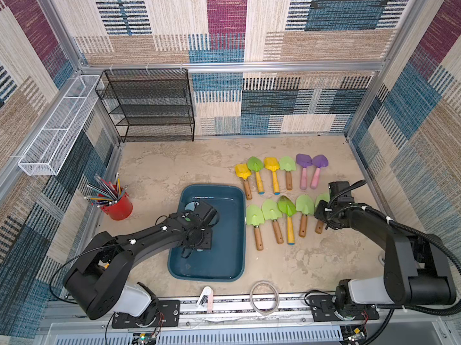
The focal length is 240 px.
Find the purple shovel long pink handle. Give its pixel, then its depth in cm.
(304, 161), 111.2 cm
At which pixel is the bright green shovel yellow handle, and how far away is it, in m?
(285, 205), 0.962 m
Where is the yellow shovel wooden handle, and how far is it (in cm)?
(242, 170), 107.2 cm
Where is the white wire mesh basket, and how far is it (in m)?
(49, 150), 0.726 m
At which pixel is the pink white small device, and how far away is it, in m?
(205, 299), 0.763 m
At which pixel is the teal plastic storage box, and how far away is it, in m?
(219, 262), 0.983 m
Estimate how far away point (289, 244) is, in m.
0.881
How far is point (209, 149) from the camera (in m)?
1.184
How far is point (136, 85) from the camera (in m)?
1.044
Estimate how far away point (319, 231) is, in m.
0.901
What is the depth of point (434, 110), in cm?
76.2
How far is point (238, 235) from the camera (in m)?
0.897
